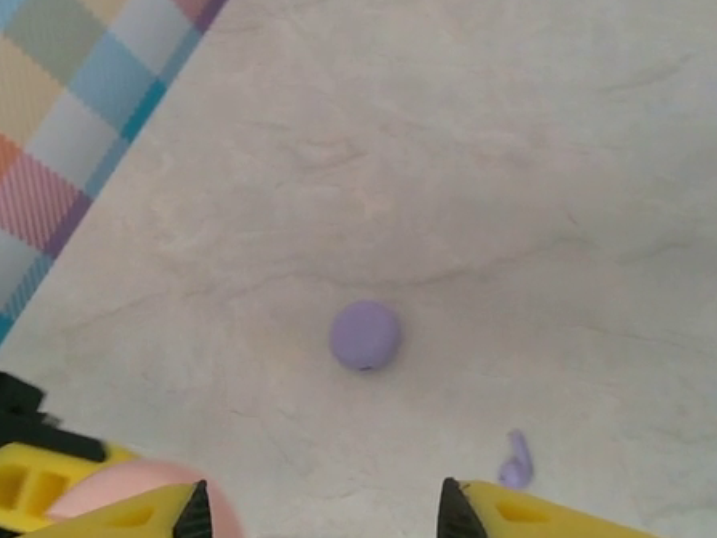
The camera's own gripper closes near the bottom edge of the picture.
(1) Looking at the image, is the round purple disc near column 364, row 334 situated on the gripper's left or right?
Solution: right
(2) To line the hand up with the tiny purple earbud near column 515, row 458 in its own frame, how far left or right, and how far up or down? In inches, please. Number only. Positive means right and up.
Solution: (4.4, -7.0)
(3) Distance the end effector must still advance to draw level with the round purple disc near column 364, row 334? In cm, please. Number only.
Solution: 29.8
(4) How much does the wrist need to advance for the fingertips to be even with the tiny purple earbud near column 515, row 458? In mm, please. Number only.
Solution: 208
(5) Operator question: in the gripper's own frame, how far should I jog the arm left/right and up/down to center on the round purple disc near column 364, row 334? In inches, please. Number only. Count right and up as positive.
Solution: (1.3, -6.0)
